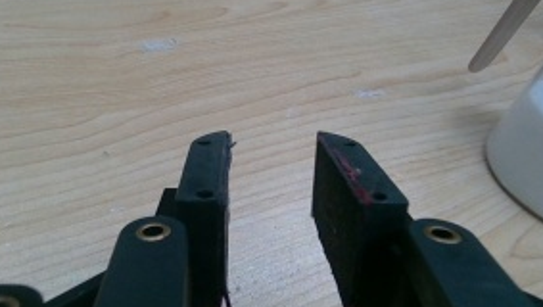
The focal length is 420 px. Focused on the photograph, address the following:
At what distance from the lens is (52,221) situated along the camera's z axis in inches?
5.77

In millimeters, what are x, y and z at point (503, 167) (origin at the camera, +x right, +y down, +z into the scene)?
(110, 7, 209)

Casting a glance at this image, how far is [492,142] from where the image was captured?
8.70 inches

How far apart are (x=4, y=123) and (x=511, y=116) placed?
0.236 m

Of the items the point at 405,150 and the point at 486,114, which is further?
the point at 486,114

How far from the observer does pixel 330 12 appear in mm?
316

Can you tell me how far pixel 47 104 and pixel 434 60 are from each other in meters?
0.242

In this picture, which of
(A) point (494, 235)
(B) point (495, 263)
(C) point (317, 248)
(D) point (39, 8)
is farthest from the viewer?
(D) point (39, 8)

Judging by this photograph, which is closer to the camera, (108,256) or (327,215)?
(327,215)

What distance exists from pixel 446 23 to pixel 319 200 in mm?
294

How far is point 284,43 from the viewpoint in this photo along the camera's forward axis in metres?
0.271

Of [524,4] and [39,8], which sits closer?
[524,4]

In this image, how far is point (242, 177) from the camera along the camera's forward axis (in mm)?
181

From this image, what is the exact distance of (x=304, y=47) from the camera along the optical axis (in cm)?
27.1

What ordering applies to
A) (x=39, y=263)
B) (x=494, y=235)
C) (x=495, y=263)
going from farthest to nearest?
(x=494, y=235) → (x=39, y=263) → (x=495, y=263)

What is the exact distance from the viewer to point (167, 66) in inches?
8.98

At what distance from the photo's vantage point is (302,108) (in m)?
0.224

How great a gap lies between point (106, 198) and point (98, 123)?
4.5 centimetres

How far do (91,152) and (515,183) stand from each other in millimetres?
193

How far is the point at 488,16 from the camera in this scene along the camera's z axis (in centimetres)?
36.7

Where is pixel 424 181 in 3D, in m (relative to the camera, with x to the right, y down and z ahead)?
(0.071, 0.013, 0.202)

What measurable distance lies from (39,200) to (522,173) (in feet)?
0.684

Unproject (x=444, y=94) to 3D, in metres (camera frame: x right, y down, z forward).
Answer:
(0.104, -0.036, 0.262)
